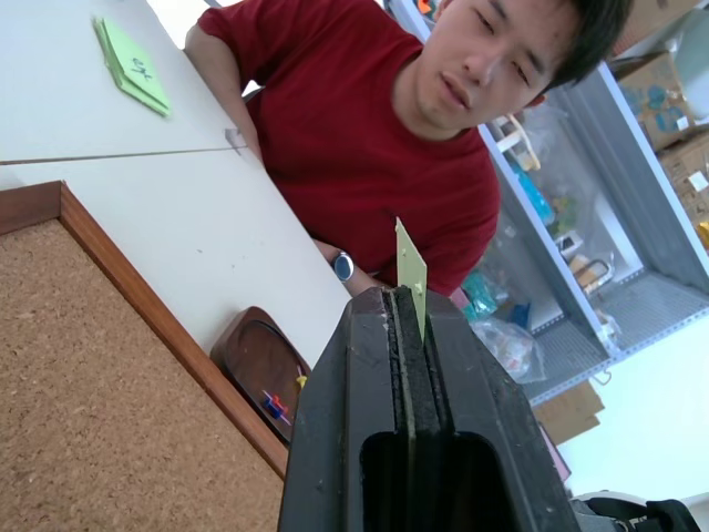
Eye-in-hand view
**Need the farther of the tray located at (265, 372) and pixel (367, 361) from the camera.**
the tray located at (265, 372)

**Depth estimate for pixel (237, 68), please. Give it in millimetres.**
around 722 millimetres

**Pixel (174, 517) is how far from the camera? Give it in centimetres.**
around 17.7 centimetres

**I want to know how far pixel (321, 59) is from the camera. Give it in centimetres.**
around 67.1 centimetres

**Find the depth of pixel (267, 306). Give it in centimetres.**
around 39.9 centimetres

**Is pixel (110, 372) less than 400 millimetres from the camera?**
yes

